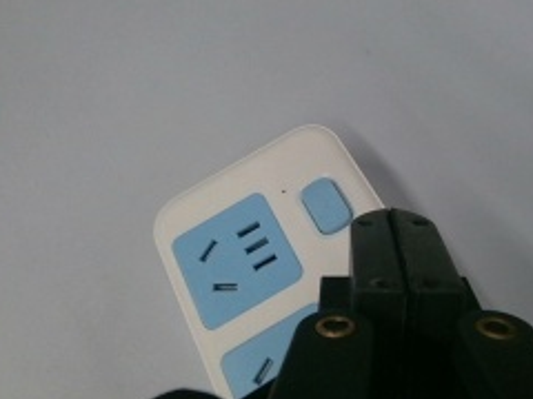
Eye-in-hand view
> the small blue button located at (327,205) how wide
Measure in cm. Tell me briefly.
Maybe 1.2 cm.
